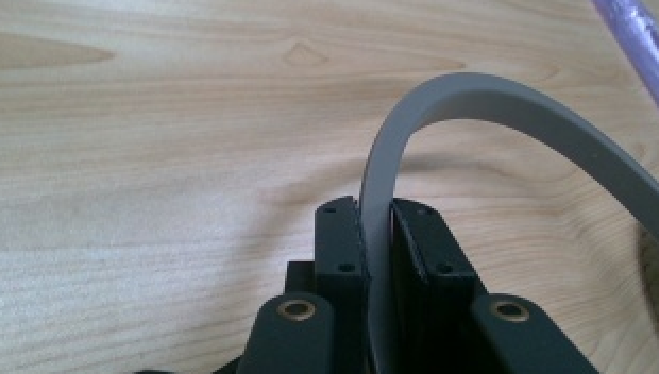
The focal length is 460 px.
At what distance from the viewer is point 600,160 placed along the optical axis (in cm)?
19.2

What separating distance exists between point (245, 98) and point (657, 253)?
0.797 ft

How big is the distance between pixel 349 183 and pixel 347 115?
31 mm

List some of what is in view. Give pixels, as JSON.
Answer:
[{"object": "grey ring", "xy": [521, 126]}]

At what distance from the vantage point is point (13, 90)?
0.128 meters

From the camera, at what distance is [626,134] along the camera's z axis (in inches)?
12.71

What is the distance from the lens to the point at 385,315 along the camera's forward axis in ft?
0.295

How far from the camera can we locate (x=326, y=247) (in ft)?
0.281

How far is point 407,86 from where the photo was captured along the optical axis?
217mm

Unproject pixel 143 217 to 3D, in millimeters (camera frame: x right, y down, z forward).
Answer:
(-53, 9, 131)

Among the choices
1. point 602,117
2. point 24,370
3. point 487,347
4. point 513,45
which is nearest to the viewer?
point 487,347

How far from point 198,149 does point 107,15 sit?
5.3 centimetres

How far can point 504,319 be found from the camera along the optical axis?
0.068 metres

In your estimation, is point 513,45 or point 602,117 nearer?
point 513,45

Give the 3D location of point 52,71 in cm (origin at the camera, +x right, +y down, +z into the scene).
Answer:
(-8.0, -3.3, 13.5)

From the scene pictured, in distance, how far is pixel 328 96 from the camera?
188 millimetres

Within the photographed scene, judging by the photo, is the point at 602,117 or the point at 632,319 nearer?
the point at 632,319

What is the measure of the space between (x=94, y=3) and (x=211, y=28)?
38 mm
